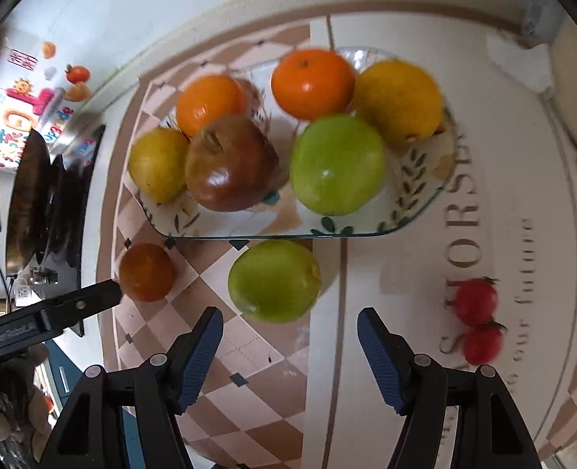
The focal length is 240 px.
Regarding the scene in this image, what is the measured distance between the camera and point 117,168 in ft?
0.94

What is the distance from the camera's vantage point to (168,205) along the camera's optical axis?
0.21 meters

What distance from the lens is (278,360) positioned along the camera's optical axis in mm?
171

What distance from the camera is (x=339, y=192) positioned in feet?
0.40

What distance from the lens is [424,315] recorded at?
0.14 m

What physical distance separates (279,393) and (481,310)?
0.16 m

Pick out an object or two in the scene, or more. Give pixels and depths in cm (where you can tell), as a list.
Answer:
- dark pan (34, 192)
- patterned fruit dish (425, 205): 12.3 cm
- loose green apple (273, 280): 12.8 cm

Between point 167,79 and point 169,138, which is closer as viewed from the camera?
point 169,138

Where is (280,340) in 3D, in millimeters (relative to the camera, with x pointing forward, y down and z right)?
(173, 80, -7)

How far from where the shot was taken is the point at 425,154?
0.14m

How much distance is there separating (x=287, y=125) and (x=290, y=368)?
193 mm

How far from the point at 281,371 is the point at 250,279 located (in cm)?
9.1

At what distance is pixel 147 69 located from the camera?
29.6 cm

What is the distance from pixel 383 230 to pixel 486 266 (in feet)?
0.29

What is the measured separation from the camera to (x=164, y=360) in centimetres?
6.7

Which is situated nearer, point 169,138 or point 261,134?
point 261,134

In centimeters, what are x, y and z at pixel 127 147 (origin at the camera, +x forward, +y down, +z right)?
(28.4, -13.2, -23.5)

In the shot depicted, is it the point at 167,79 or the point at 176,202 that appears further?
the point at 167,79
